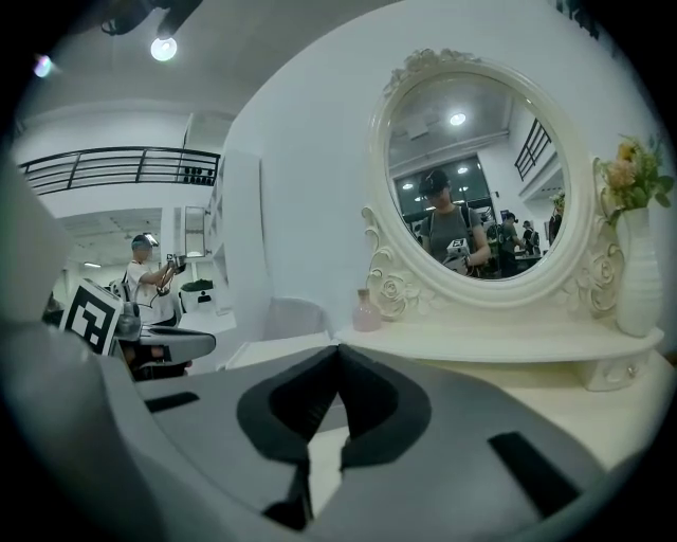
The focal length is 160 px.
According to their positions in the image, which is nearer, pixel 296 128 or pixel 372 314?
pixel 372 314

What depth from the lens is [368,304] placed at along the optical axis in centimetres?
39.3

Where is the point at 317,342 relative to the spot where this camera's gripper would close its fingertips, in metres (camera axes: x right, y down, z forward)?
(-0.044, 0.137, 0.282)

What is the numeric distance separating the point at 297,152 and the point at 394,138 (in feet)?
1.654

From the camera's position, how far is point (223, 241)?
0.787 metres

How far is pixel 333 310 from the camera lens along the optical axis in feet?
1.977

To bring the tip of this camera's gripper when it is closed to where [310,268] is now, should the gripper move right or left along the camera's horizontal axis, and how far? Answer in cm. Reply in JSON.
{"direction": "left", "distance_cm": 10.9}

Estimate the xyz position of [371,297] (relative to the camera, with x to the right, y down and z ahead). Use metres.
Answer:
(0.092, 0.078, 0.418)

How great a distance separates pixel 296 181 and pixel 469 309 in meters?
0.800

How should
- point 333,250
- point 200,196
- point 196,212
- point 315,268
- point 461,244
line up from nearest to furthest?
point 461,244, point 333,250, point 315,268, point 196,212, point 200,196

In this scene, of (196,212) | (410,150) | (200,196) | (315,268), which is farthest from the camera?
(200,196)

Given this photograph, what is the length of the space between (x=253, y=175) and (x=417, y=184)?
1.049m

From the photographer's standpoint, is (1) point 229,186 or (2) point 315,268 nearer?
(2) point 315,268

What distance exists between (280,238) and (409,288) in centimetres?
68.7

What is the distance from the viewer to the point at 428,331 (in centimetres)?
31.3

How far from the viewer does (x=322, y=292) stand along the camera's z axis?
63.9 centimetres

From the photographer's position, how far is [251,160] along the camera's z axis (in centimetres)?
90.5

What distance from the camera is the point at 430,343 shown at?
0.883 feet

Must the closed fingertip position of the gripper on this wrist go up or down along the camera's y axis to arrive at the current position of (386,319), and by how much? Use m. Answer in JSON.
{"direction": "down", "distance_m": 0.082}

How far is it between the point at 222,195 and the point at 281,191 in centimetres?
39.2

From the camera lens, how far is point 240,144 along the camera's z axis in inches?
50.85

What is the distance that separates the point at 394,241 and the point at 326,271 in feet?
1.009

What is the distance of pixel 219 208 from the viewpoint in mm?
942

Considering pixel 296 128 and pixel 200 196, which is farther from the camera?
pixel 200 196

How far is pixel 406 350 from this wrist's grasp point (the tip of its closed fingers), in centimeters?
23.4

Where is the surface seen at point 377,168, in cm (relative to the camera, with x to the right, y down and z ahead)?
(10.5, -26.8, 37.9)

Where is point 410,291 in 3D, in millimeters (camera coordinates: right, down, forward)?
(179, 56, 367)
